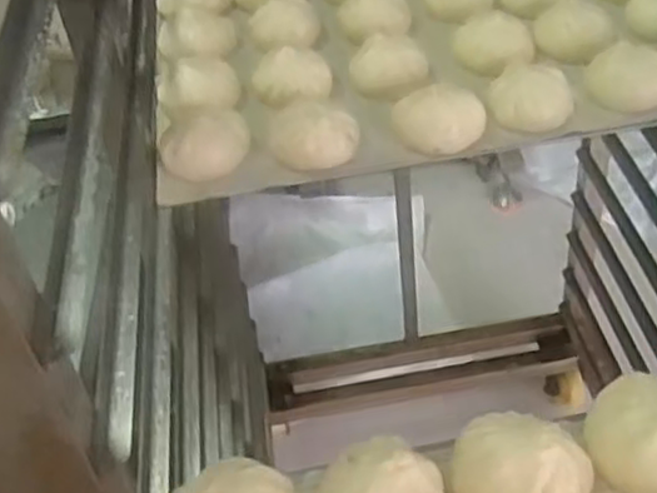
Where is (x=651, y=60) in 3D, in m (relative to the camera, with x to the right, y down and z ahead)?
(0.302, -0.174, 0.789)

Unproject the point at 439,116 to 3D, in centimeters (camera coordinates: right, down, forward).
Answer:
(10.0, -11.6, 76.7)

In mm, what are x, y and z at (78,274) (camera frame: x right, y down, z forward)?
(-127, 14, 451)

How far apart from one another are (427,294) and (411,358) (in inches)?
10.41

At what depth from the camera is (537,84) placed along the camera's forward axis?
789 mm

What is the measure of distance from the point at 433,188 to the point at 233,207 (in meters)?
0.50

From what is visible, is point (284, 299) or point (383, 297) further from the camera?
point (383, 297)

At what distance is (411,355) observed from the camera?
166.5 cm

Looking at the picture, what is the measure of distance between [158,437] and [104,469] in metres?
0.12

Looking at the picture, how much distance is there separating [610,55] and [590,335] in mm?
845

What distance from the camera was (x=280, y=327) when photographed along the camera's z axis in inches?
74.32

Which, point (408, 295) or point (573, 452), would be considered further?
point (408, 295)

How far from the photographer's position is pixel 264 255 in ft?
7.31

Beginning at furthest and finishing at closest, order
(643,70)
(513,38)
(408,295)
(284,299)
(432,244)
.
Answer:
(432,244) > (284,299) > (408,295) > (513,38) > (643,70)

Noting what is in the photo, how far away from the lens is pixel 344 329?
83.54 inches

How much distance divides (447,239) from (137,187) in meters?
1.50

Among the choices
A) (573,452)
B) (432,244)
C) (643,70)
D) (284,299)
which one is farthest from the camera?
(432,244)

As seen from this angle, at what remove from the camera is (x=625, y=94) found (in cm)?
79.1

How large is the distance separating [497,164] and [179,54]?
1.33 meters

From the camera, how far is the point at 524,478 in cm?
48.7

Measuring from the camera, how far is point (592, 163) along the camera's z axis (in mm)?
1337

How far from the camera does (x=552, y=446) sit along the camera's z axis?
497mm

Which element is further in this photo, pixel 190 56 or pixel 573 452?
pixel 190 56
